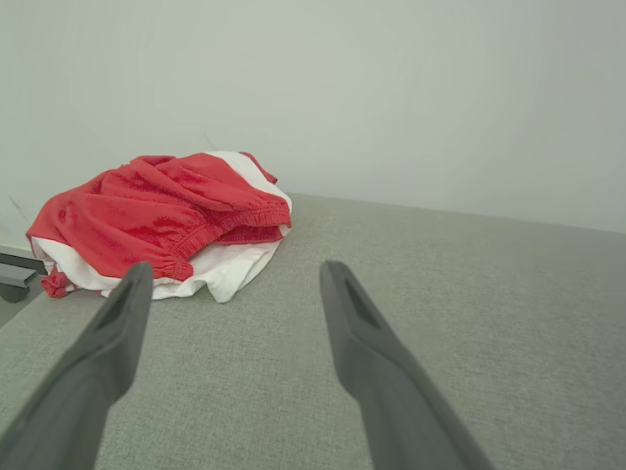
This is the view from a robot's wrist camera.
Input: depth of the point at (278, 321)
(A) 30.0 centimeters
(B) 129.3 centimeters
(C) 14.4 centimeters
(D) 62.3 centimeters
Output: A
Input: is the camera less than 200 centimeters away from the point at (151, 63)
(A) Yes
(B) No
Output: A
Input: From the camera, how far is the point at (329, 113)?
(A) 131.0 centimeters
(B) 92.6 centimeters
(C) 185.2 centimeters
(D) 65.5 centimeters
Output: D
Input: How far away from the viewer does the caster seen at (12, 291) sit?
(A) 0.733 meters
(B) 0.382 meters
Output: A
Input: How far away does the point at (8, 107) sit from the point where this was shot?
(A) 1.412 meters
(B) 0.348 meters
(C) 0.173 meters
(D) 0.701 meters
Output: D
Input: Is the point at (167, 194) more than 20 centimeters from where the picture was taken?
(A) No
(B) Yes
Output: B
